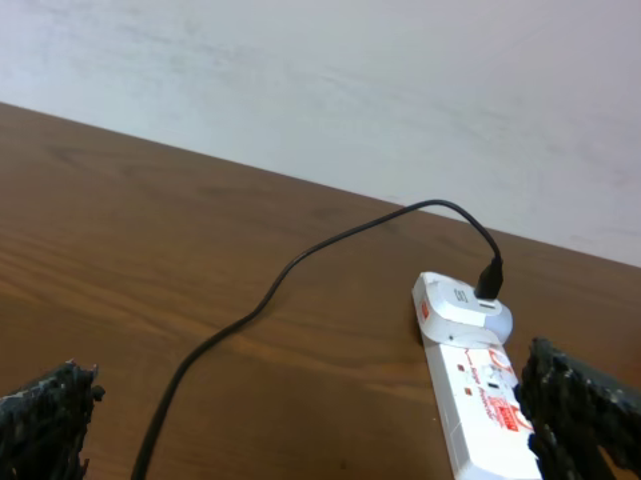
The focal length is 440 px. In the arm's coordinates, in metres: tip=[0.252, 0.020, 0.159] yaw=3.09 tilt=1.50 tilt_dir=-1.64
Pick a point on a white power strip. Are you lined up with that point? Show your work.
White power strip: at (461, 320)
Going straight down, the gripper lands: below the picture
Offset right in the picture ≈ 0.152 m
Offset up in the picture ≈ 0.191 m
Picture right, in the arm's axes = (cos(yaw), sin(yaw)) = (cos(3.09), sin(3.09)) = (-0.999, 0.052)
Picture up, in the arm's axes = (-sin(yaw), cos(yaw)) = (-0.052, -0.999)
Move = offset right × picture right + offset up × picture up = 0.152 × (-0.999, 0.052) + 0.191 × (-0.052, -0.999) = (-0.162, -0.183) m
New position = tip + move = (0.252, 0.020) + (-0.162, -0.183) = (0.090, -0.163) m
Length of the move = √((-0.162)² + (-0.183)²) = 0.244 m
Lined up (within 0.02 m)? 0.244 ≥ 0.02, so no
